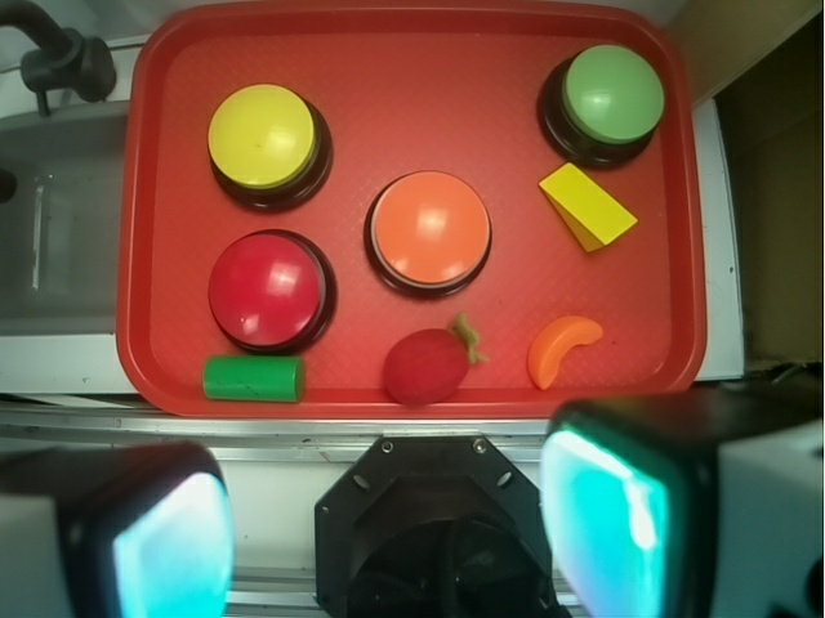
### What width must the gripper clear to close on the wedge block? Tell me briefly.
It measures about 3.5 centimetres.

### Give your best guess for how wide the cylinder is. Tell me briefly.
roughly 2.8 centimetres

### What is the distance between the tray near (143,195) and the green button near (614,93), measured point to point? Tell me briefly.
Around 32.6 centimetres.

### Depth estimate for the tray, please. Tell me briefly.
Depth: 28.7 centimetres.

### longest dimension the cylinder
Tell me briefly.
6.4 centimetres or so.

